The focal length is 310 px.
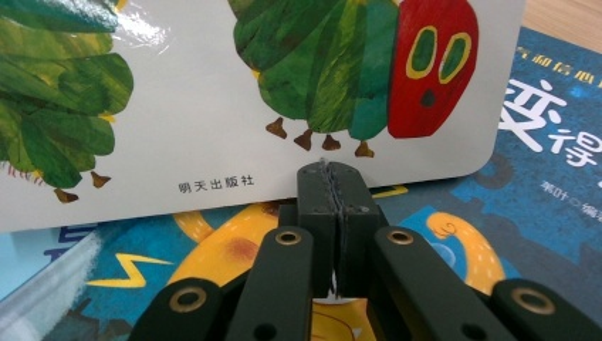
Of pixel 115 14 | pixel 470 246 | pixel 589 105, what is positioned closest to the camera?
pixel 115 14

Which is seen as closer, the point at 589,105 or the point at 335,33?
the point at 335,33

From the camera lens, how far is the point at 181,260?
10.6 centimetres

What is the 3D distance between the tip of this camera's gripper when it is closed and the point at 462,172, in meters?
0.05

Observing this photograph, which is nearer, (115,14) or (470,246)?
(115,14)

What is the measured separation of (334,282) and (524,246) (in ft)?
0.23

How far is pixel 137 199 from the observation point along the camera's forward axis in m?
0.09

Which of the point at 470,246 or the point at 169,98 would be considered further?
the point at 470,246

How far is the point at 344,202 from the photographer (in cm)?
7.4

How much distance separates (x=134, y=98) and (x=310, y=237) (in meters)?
0.06

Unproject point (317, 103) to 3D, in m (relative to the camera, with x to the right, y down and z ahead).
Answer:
(0.005, -0.019, 0.088)

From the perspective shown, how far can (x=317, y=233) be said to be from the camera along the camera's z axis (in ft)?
0.24

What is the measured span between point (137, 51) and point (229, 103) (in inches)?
1.01

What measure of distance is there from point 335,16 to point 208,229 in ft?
0.27

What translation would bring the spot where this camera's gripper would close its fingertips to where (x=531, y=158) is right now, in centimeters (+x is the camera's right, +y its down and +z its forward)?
(8.1, -1.1, 0.7)

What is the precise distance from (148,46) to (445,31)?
0.276 ft

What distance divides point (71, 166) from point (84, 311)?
0.05m

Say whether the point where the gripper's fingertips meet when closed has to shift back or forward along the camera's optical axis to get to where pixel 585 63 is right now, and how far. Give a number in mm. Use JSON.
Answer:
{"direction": "forward", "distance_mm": 32}

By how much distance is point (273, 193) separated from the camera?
3.80 inches

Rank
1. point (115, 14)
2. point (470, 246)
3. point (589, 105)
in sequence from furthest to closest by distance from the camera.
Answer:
point (589, 105)
point (470, 246)
point (115, 14)

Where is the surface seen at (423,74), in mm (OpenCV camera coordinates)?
(40, -31, 99)

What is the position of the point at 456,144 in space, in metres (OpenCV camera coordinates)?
(0.049, -0.008, 0.096)

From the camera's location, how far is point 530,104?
13.3 cm

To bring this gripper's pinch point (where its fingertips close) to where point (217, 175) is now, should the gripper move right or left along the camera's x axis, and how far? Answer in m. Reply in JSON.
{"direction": "left", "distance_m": 0.033}

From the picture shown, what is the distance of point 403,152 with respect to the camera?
0.315ft

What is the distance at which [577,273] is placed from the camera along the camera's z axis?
0.319 ft

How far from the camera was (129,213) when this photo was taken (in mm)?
92
